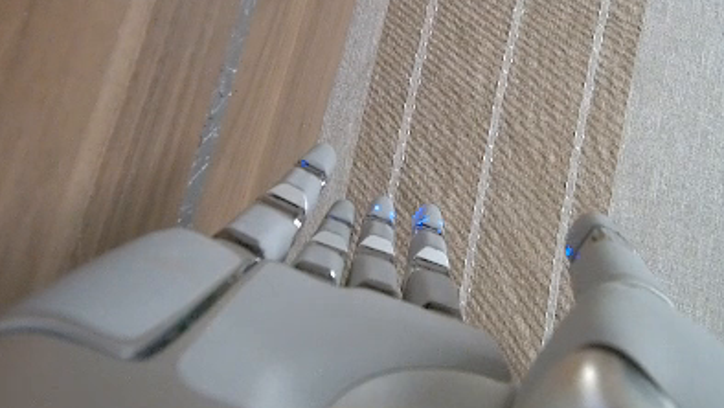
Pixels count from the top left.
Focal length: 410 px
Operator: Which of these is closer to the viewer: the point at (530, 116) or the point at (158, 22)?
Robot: The point at (158, 22)
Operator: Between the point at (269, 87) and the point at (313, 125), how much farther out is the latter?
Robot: Approximately 14.3 cm
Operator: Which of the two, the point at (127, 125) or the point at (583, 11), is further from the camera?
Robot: The point at (583, 11)
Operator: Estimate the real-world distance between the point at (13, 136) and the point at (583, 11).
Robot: Approximately 53.6 cm
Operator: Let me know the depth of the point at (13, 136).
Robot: Approximately 12.1 cm
